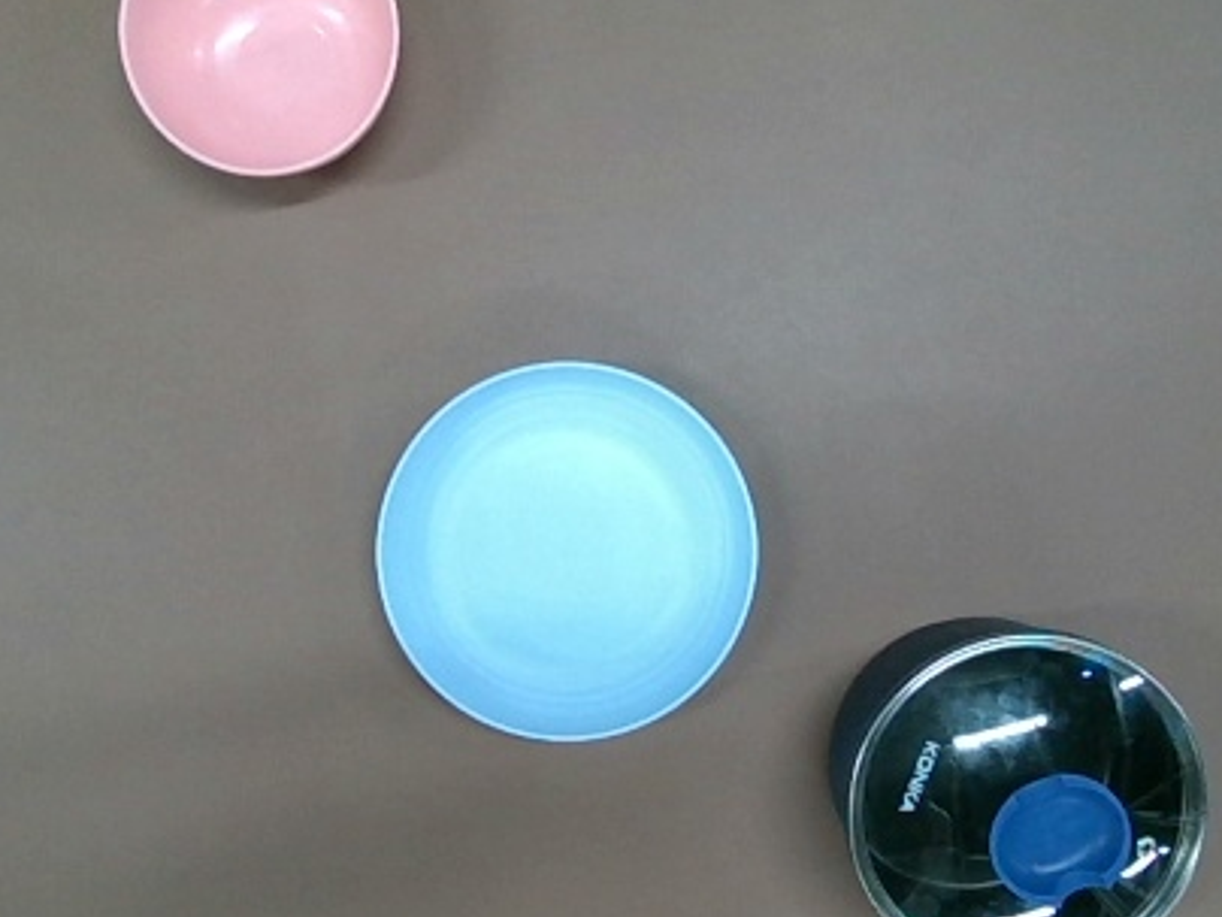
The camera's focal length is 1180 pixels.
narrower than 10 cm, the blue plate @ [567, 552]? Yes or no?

No.

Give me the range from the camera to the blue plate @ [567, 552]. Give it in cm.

63.1 cm.

